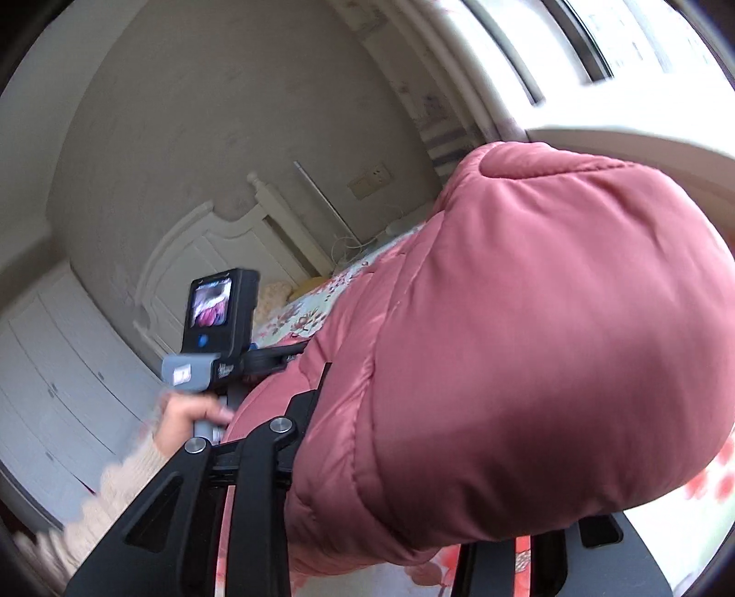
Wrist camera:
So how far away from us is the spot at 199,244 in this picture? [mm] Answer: 1274 mm
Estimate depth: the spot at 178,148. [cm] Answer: 104.9 cm
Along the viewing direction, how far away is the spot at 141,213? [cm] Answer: 122.4 cm
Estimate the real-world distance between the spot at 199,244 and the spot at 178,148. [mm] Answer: 541 mm
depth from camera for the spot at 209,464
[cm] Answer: 6.3 cm
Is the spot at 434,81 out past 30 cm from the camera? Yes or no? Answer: yes
